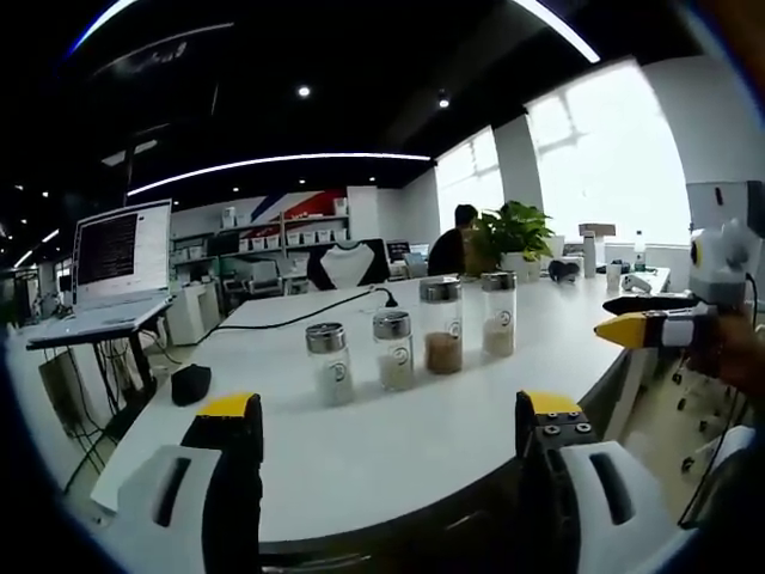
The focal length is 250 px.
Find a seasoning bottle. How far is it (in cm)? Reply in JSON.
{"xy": [439, 293], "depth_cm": 30.3}
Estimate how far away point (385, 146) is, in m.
3.974
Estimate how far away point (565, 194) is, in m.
2.096
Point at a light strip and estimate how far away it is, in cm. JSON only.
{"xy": [356, 154], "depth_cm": 364.7}
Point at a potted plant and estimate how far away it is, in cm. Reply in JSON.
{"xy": [510, 233], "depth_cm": 101.1}
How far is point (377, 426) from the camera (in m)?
0.220
